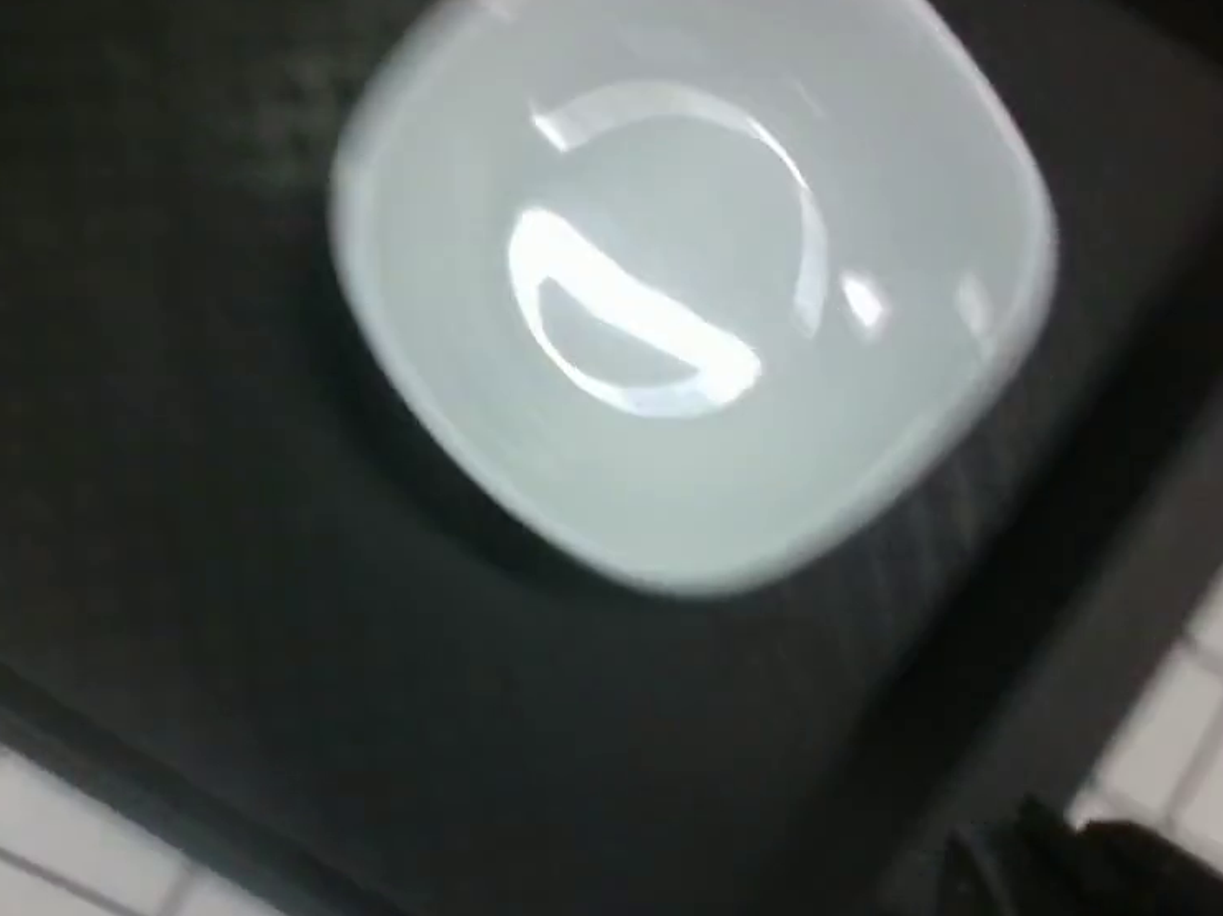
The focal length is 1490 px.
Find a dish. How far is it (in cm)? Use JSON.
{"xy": [694, 256], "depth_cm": 32.1}
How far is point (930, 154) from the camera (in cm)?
31.6
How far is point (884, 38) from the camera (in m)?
0.309
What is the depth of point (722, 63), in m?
0.309
